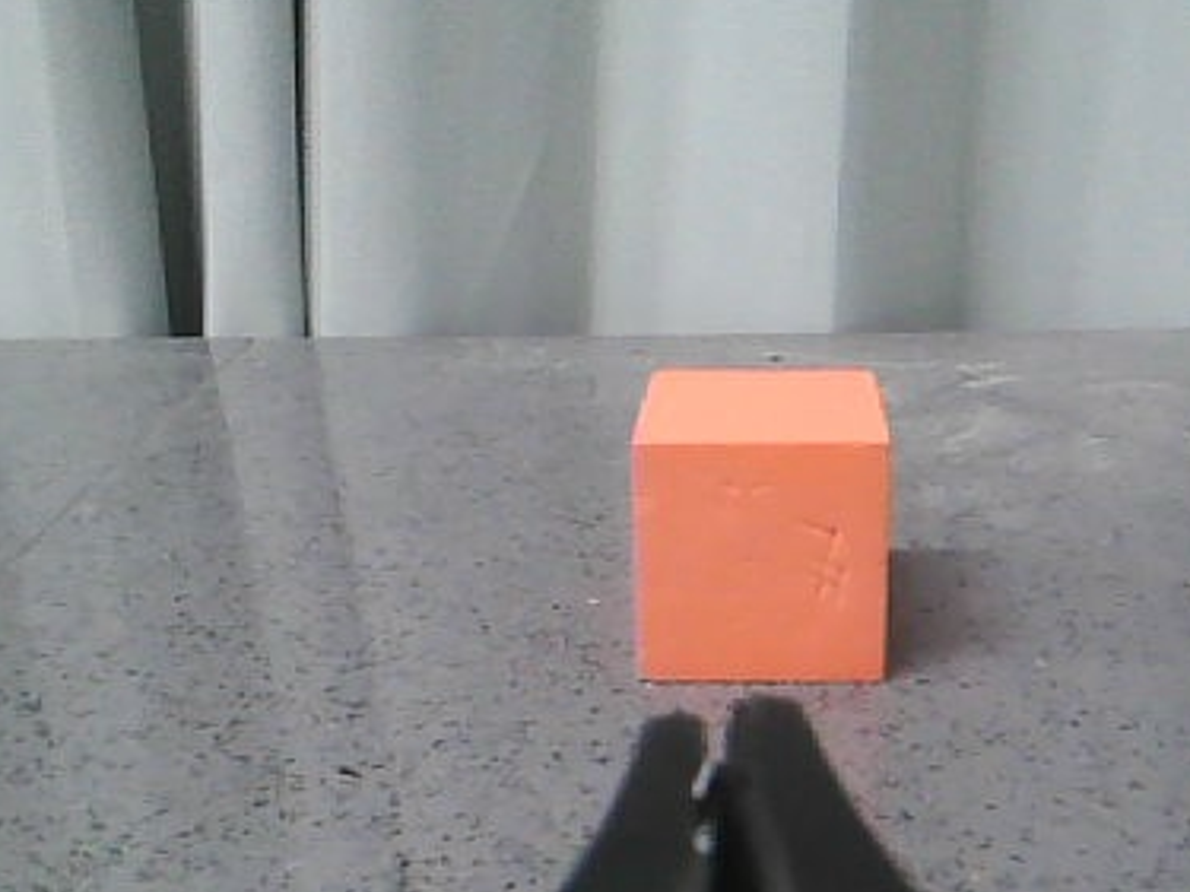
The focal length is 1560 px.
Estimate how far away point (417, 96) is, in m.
0.659
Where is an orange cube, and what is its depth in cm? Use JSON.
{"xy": [760, 465], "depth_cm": 36.0}
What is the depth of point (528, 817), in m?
0.323
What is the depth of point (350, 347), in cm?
66.2
